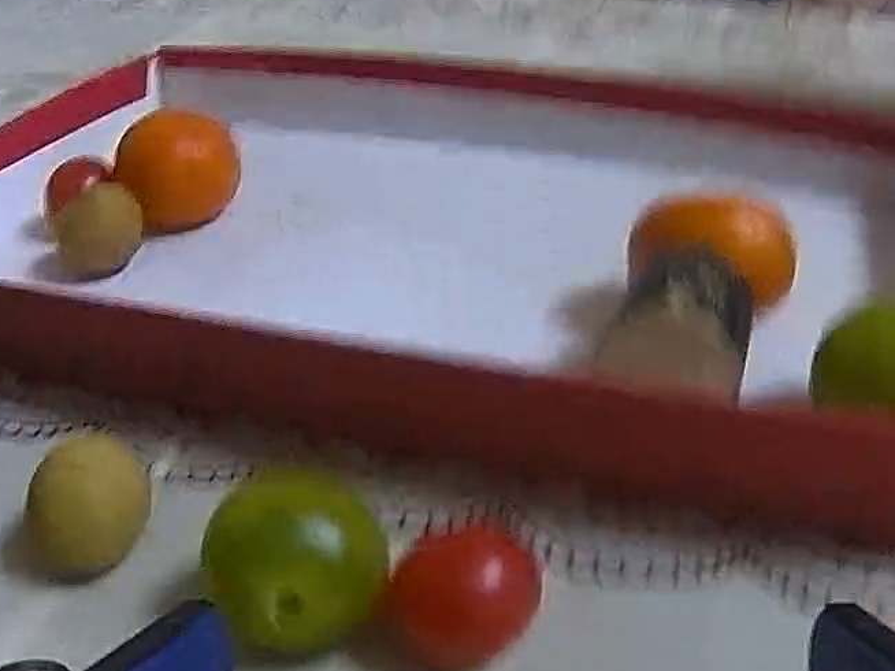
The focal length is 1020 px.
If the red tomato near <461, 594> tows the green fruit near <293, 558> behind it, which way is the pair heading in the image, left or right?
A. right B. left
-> A.
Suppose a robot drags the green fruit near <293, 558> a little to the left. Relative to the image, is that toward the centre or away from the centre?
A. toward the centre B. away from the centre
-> B.
